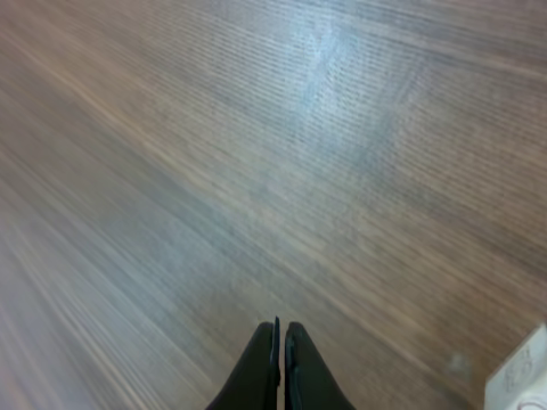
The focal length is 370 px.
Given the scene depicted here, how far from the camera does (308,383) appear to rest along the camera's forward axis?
0.062 meters

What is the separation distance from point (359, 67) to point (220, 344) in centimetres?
14.7

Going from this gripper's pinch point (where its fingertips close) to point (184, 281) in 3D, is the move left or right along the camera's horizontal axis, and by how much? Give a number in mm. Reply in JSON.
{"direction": "left", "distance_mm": 50}

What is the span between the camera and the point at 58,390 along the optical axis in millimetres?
279

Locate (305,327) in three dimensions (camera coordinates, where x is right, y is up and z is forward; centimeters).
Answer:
(1.4, -5.4, 16.4)

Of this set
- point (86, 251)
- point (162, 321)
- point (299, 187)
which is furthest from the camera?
point (86, 251)

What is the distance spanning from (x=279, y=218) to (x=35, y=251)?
0.218 metres

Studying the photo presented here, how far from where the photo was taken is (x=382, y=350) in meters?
0.146

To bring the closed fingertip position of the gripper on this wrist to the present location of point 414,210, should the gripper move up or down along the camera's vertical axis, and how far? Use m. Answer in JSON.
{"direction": "up", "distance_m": 0.033}

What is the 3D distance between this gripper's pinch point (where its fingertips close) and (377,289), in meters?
0.064

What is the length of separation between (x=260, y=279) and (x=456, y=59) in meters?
0.121

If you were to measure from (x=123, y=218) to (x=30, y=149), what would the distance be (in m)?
0.115

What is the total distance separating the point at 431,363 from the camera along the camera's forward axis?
13.7 centimetres

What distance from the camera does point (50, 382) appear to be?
284 millimetres

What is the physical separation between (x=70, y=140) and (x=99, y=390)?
0.555 ft

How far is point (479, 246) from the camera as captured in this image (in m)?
0.126

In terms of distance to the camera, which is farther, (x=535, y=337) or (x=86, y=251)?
(x=86, y=251)

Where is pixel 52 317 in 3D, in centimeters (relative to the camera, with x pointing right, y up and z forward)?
(-16.3, -8.3, 27.6)

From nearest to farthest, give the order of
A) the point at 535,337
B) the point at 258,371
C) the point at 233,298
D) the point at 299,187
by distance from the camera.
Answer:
the point at 258,371
the point at 535,337
the point at 299,187
the point at 233,298

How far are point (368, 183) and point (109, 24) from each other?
183 mm

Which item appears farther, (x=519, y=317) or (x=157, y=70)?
(x=157, y=70)

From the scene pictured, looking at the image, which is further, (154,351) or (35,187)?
(35,187)

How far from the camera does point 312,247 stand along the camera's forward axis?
16.0 cm

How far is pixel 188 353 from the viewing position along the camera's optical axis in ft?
0.667

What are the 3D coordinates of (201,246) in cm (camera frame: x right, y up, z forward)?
(-3.7, -2.2, 19.3)

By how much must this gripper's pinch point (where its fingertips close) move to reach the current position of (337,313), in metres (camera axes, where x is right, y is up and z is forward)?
(0.025, -0.011, 0.060)

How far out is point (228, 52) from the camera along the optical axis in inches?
6.94
